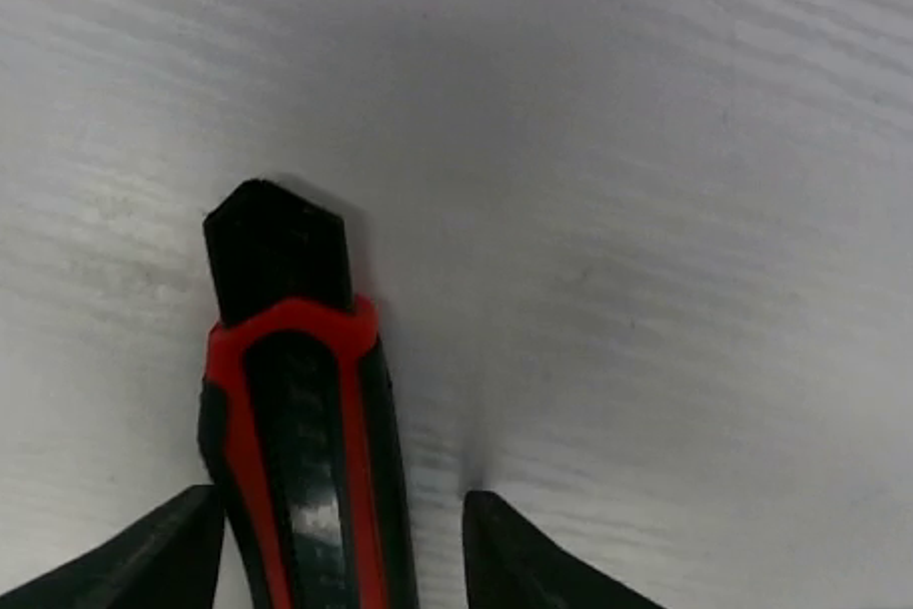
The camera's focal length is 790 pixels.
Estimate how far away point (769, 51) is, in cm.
10.3
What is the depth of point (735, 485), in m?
0.146
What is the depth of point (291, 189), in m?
0.116
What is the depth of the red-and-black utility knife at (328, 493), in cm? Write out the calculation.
Actual size ≈ 3.1 cm
Opposite edges: (226, 509), (402, 482)
Apparent size = √((402 − 226)² + (509 − 482)²) = 178 px
Distance from the camera = focal length × actual size ÷ apparent size = 790 × 3.1 ÷ 178 = 13.8 cm
